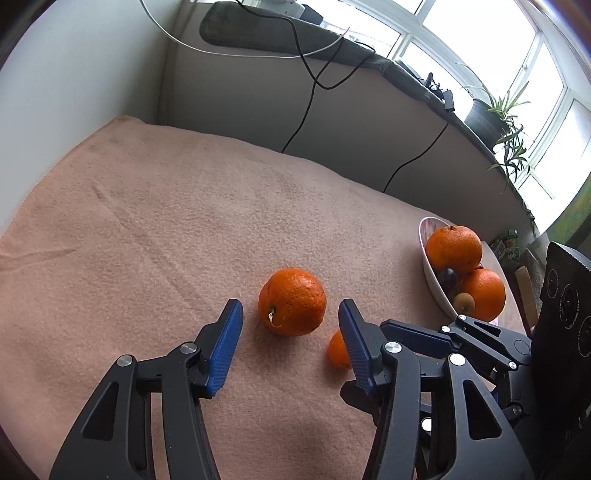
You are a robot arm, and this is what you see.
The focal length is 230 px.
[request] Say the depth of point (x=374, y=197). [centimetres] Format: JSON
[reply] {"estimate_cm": 29.4}
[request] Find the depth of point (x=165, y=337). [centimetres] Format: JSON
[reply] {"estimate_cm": 10.4}
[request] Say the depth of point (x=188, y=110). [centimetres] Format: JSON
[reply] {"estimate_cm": 33.2}
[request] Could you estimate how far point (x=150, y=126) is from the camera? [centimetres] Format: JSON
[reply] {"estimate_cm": 21.5}
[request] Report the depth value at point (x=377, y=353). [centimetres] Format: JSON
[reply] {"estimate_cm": 7.2}
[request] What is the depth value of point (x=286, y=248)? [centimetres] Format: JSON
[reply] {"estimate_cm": 17.8}
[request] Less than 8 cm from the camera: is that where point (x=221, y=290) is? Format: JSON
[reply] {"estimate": false}
